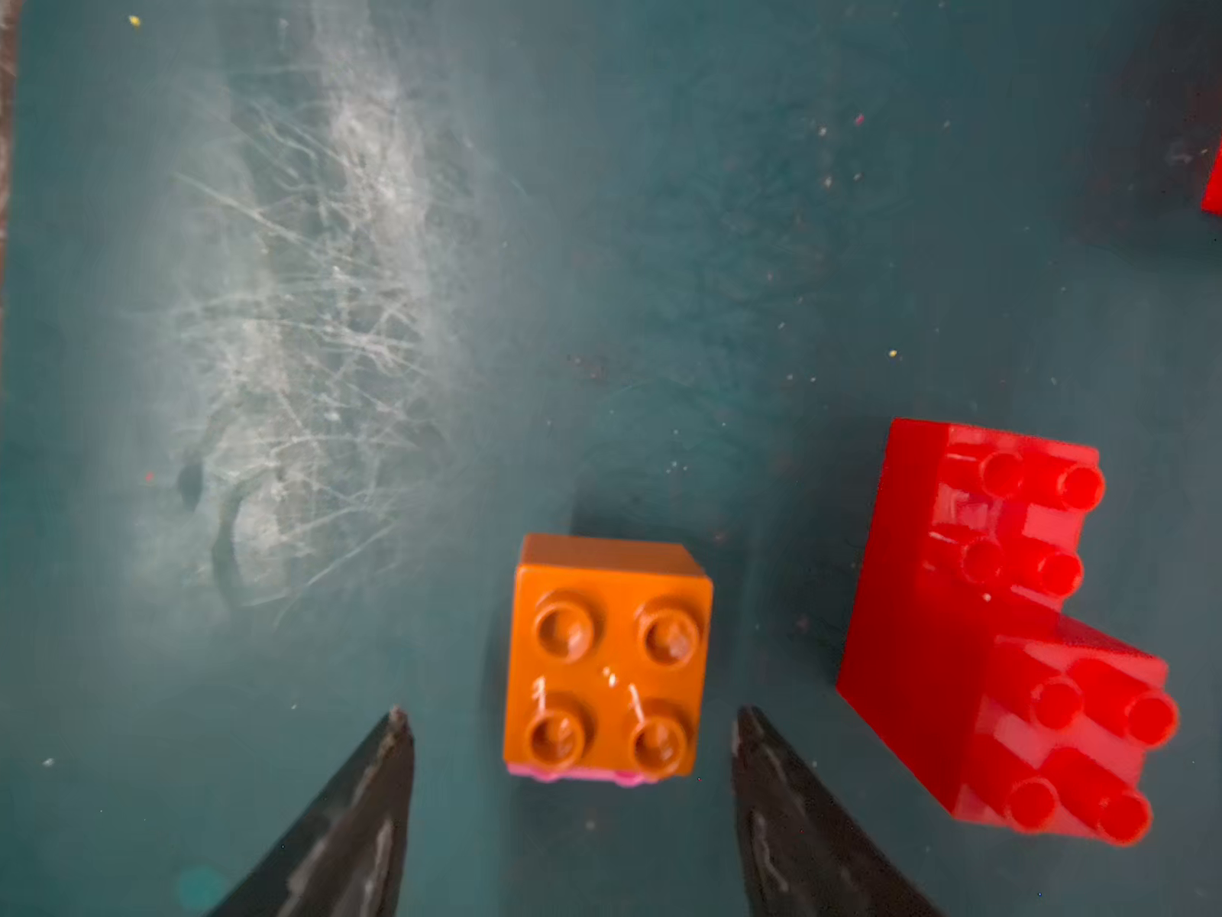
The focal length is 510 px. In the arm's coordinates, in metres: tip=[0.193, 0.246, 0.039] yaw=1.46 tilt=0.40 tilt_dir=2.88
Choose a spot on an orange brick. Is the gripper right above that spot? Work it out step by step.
Orange brick: at (611, 609)
Where the gripper would land: (561, 743)
Gap right in the picture ≈ 0.007 m
Gap up in the picture ≈ 0.028 m
Picture right, in the arm's axes = (cos(yaw), sin(yaw)) = (cos(1.46), sin(1.46)) = (0.111, 0.994)
Picture up, in the arm's axes = (-sin(yaw), cos(yaw)) = (-0.994, 0.111)
Move = gap right * picture right + gap up * picture up = 0.007 * (0.111, 0.994) + 0.028 * (-0.994, 0.111) = (-0.027, 0.010) m
New position = tip + move = (0.193, 0.246) + (-0.027, 0.010) = (0.166, 0.256) m
Distance to move = sqrt((-0.027)^2 + 0.010^2) = 0.029 m
Lined up (within 0.02 m)? 0.029 >= 0.02, so no
